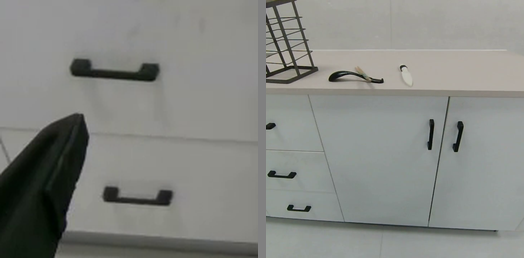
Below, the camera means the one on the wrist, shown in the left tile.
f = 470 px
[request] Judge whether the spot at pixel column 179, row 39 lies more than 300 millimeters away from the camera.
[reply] Yes.
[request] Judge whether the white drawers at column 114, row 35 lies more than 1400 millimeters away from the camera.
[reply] No.
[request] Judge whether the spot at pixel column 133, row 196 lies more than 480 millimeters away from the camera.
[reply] Yes.
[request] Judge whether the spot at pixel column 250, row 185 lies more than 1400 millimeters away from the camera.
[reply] No.
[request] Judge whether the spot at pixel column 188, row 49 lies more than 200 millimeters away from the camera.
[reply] Yes.
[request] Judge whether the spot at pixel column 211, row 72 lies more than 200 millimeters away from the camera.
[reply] Yes.
